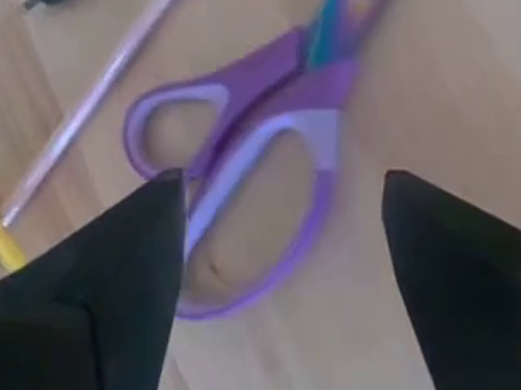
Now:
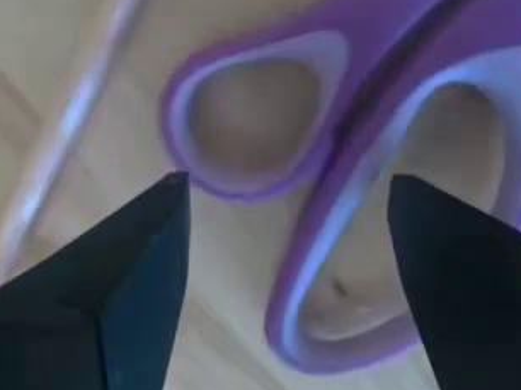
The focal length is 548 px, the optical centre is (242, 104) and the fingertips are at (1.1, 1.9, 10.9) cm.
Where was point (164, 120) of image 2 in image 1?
[125, 127]
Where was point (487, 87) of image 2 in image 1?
[302, 133]
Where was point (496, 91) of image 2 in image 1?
[306, 136]
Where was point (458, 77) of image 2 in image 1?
[287, 124]
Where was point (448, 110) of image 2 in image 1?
[285, 146]
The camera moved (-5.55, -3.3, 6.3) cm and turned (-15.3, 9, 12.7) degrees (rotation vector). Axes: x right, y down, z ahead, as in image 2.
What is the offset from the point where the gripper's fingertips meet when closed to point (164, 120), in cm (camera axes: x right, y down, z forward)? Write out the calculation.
Match in image 1: (125, 127)
Lens distortion: small
Without the rotation = (125, 127) rotated by (15.3, -9, -12.7) degrees = (20, 14)
Disparity in x = 20 − 164 = -144 px
Pixels from centre = 20 − 242 = -222 px
Depth = (focal length × move right − pixels from centre × move ahead) / disparity = (548 × (-5.55) − (-222) × 6.3) / (-144) = (-3041.4 − (-1398.6)) / (-144) = -1642.8 / (-144) = 11.4 cm
Right of the camera = (x − centre x) × depth / focal length = (164 − 242) × 11.4 / 548 = -1.6 cm
Down from the camera = (y − centre y) × depth / focal length = (120 − 104) × 11.4 / 548 = 0.3 cm
From the fingertips = (right, down, depth) − fingertips = (-1.6, 0.3, 11.4) − (1.1, 1.9, 10.9) = (-2.7, -1.6, 0.5) cm
Between the fingers? maybe
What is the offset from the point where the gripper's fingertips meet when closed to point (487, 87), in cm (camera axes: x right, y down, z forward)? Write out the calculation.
Match in image 1: (302, 133)
Lens distortion: small
Without the rotation = (302, 133) rotated by (15.3, -9, -12.7) degrees = (205, -19)
Disparity in x = 205 − 487 = -282 px
Pixels from centre = 205 − 242 = -37 px
Depth = (focal length × move right − pixels from centre × move ahead) / disparity = (548 × (-5.55) − (-37) × 6.3) / (-282) = (-3041.4 − (-233.1)) / (-282) = -2808.3 / (-282) = 10.0 cm
Right of the camera = (x − centre x) × depth / focal length = (487 − 242) × 10.0 / 548 = 4.5 cm
Down from the camera = (y − centre y) × depth / focal length = (87 − 104) × 10.0 / 548 = -0.3 cm
From the fingertips = (right, down, depth) − fingertips = (4.5, -0.3, 10.0) − (1.1, 1.9, 10.9) = (3.4, -2.2, -0.9) cm
Between the fingers? no
